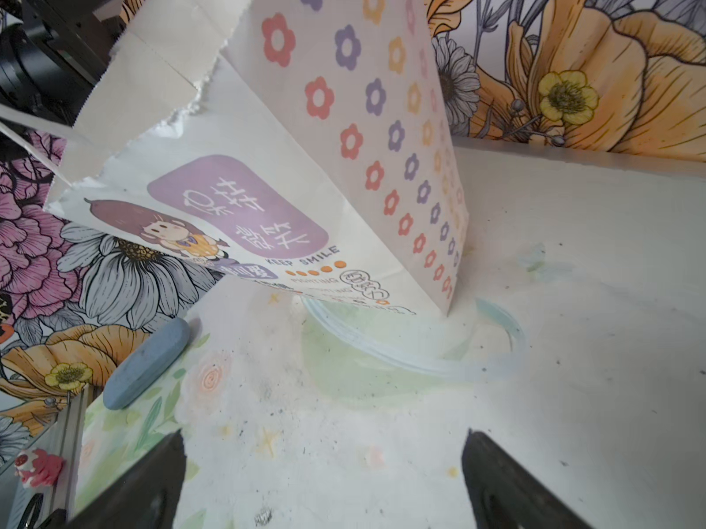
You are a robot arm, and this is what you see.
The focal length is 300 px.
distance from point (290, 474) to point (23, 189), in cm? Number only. 50.0
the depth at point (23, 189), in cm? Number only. 37.2
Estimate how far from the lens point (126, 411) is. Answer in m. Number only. 0.409
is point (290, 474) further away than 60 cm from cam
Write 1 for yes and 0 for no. 0
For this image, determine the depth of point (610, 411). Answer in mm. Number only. 209
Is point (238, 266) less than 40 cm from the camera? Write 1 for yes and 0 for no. 1
